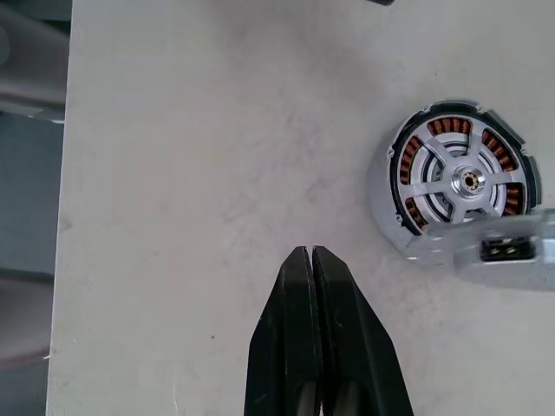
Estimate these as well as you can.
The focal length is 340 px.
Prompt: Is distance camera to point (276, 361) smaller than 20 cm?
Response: Yes.

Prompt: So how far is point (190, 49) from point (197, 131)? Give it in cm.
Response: 4.9 cm.

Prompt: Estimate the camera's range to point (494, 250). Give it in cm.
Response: 14.2 cm.

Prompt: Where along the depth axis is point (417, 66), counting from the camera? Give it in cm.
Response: 21.9 cm.

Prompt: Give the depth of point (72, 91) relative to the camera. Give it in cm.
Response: 18.3 cm.

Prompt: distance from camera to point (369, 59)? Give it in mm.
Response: 214 mm.

